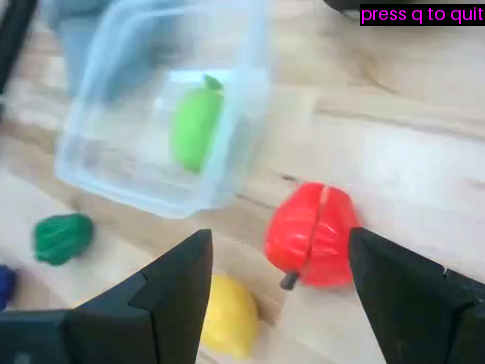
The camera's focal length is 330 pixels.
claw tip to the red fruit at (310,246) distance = 7.5cm
